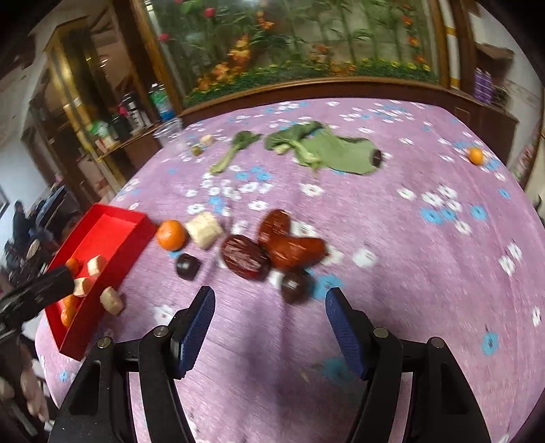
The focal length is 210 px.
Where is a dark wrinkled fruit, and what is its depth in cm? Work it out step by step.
Location: (243, 256)
Opposite edges: (235, 273), (255, 243)
Apparent span = √((255 − 235)² + (273 − 243)²) = 36 px
Real span ≈ 3.0 cm
Distance from the camera = focal length × real span / apparent span = 210 × 3.0 / 36 = 17.5 cm
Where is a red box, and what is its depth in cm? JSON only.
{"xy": [118, 234], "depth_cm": 28.9}
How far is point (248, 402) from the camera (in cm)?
11.1
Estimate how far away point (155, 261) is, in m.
0.230
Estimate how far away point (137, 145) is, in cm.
128.1
